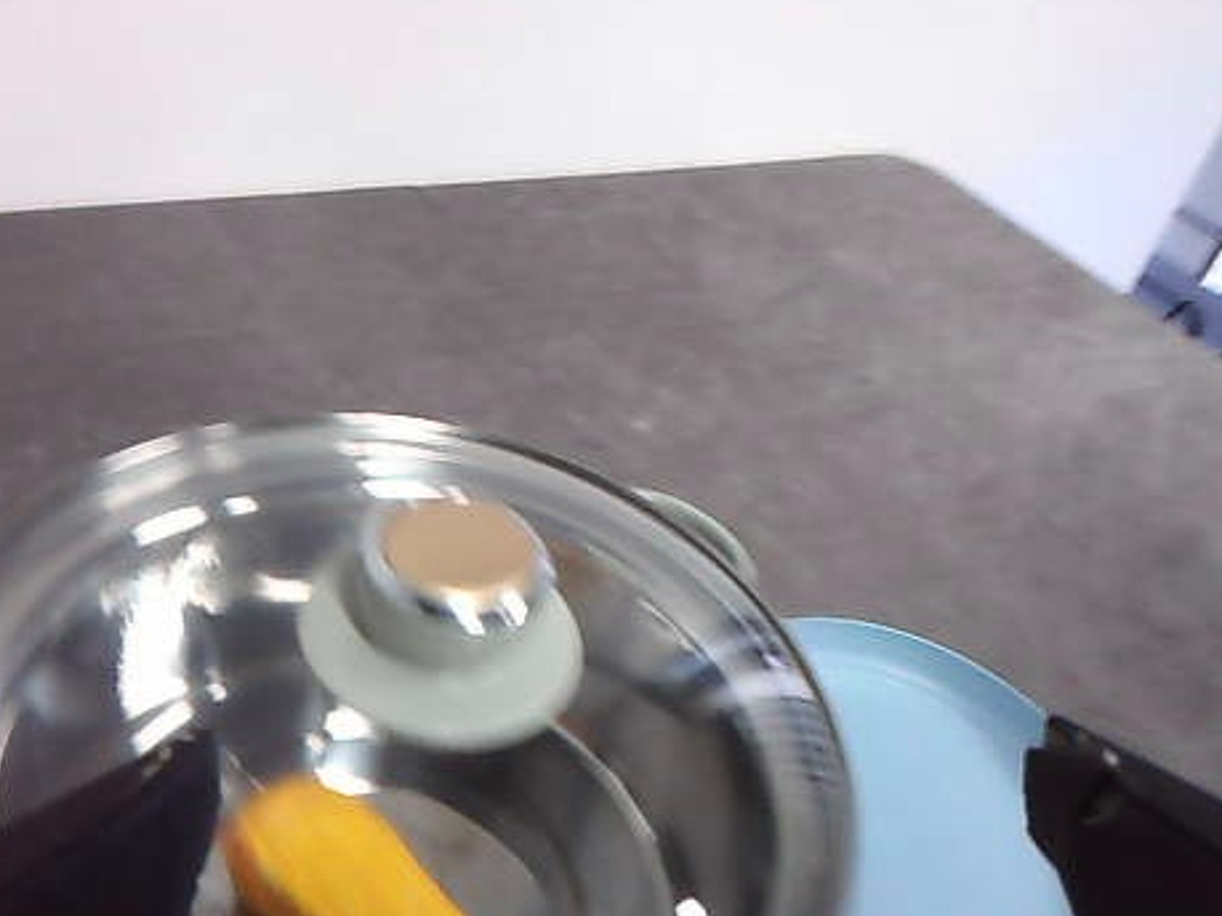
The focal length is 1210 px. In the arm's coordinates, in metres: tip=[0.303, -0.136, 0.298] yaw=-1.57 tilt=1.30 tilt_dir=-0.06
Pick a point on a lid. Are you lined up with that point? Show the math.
Lid: at (400, 677)
Spot straight below the gripper: below the image
Offset right in the image ≈ -0.031 m
Offset up in the image ≈ 0.122 m
Image right, in the arm's axes = (cos(yaw), sin(yaw)) = (cos(-1.57), sin(-1.57)) = (0.001, -1.000)
Image up, in the arm's axes = (-sin(yaw), cos(yaw)) = (1.000, 0.001)
Move = offset right × image right + offset up × image up = -0.031 × (0.001, -1.000) + 0.122 × (1.000, 0.001) = (0.122, 0.031) m
Target = tip + move = (0.303, -0.136) + (0.122, 0.031) = (0.425, -0.105) m
Distance to move = √(0.122² + 0.031²) = 0.126 m
Lined up (within 0.02 m)? 0.126 ≥ 0.02, so no
